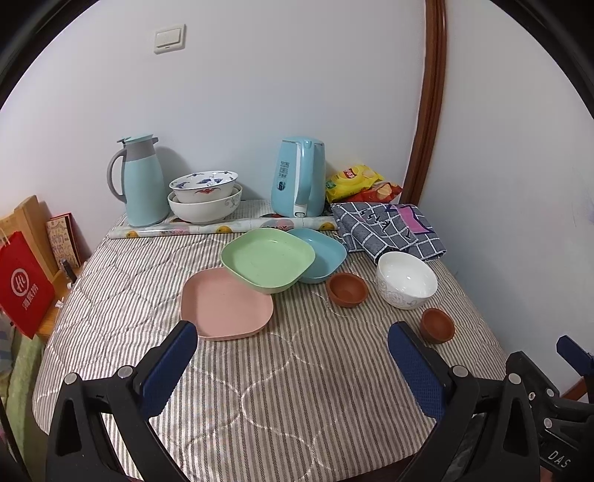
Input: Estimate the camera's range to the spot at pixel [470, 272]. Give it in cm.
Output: 51.6
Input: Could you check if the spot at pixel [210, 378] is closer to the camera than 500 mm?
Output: yes
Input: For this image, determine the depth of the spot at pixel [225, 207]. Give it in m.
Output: 0.500
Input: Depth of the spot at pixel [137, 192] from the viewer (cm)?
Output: 45.7
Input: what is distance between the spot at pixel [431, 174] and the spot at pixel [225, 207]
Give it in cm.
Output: 66.9
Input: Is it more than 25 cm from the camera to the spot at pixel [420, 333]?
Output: yes
